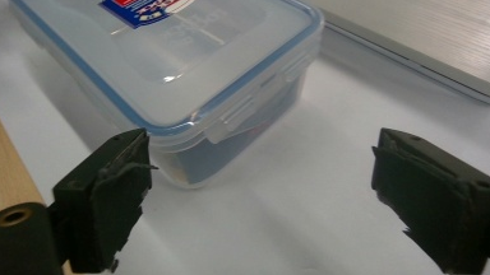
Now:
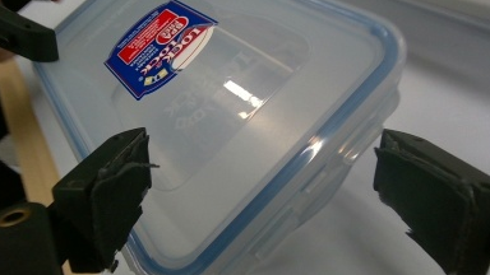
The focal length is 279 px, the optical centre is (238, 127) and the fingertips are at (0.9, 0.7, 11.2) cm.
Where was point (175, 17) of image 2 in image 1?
out of view
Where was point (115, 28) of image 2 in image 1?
out of view
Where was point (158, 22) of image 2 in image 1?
out of view
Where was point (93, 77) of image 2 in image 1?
[87, 13]
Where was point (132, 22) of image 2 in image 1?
out of view
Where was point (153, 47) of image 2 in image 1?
out of view
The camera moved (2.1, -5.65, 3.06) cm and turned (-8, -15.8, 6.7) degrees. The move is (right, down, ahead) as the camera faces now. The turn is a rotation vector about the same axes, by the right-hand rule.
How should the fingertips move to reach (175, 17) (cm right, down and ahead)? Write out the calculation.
In image 1: out of view, so can't triangulate
Depth ≈ 14.3 cm
Right of the camera = (x − centre x) × depth / focal length = (175 − 238) × 14.3 / 279 = -3.2 cm
Down from the camera = (y − centre y) × depth / focal length = (17 − 127) × 14.3 / 279 = -5.6 cm
From the fingertips = (right, down, depth) − fingertips = (-3.2, -5.6, 14.3) − (0.9, 0.7, 11.2) = (-4.1, -6.3, 3.1) cm
Is that point where the fingertips would close? no
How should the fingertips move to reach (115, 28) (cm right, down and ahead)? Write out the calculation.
In image 1: out of view, so can't triangulate
Depth ≈ 15.1 cm
Right of the camera = (x − centre x) × depth / focal length = (115 − 238) × 15.1 / 279 = -6.7 cm
Down from the camera = (y − centre y) × depth / focal length = (28 − 127) × 15.1 / 279 = -5.4 cm
From the fingertips = (right, down, depth) − fingertips = (-6.7, -5.4, 15.1) − (0.9, 0.7, 11.2) = (-7.6, -6.1, 3.9) cm
Is that point where the fingertips would close? no
